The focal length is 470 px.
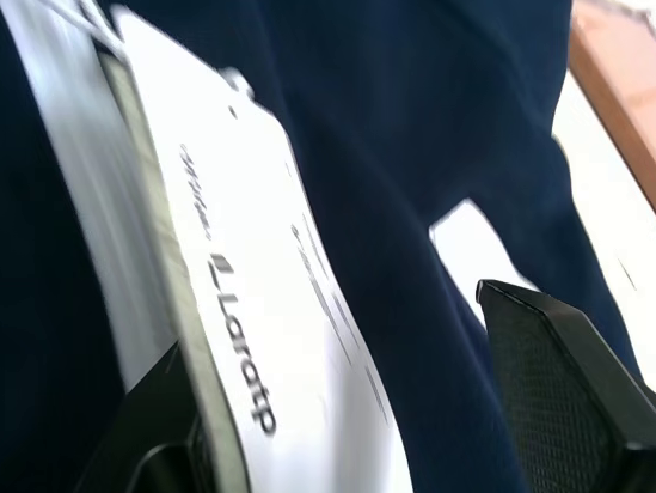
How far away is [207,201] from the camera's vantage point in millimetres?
68

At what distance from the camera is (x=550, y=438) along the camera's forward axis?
69 mm

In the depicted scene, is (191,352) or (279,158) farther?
(279,158)

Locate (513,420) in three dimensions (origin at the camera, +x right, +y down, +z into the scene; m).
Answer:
(0.034, 0.032, 0.085)

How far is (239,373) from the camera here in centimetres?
6.0

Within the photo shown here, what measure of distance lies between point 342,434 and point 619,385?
41mm

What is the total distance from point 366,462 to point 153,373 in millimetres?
40

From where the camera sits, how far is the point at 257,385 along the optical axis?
61 millimetres

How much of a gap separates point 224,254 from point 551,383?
0.168ft

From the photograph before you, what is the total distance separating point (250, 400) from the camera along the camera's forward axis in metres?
0.059

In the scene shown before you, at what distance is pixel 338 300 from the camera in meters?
0.105

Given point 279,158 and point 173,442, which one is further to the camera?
point 279,158

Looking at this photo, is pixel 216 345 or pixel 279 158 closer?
pixel 216 345

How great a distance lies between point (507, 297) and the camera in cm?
8.8

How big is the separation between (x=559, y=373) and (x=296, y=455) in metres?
0.039

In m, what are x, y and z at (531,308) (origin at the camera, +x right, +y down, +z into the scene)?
(0.034, 0.010, 0.078)

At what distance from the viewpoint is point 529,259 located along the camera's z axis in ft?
0.593

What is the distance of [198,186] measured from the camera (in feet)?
0.223

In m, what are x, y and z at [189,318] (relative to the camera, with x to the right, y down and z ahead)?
(-0.017, 0.009, 0.058)

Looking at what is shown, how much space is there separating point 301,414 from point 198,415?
1.5cm
